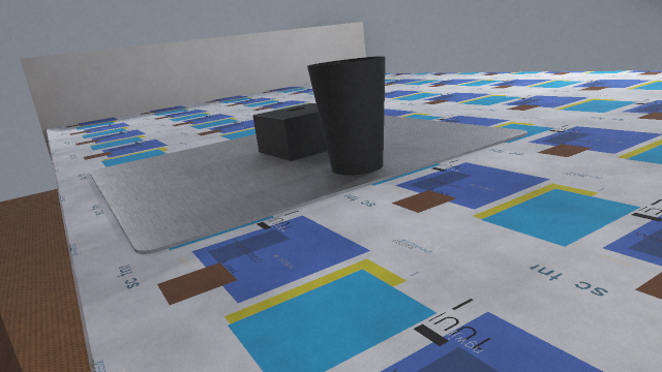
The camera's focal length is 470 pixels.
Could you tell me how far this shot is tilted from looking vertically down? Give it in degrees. 73 deg
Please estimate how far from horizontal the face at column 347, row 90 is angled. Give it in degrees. 84 deg
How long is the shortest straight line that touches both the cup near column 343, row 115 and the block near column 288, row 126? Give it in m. 0.06 metres
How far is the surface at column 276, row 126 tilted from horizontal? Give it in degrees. 90 deg
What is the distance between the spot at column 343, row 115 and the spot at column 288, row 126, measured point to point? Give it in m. 0.12 metres
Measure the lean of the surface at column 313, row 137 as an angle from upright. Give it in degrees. 0 deg
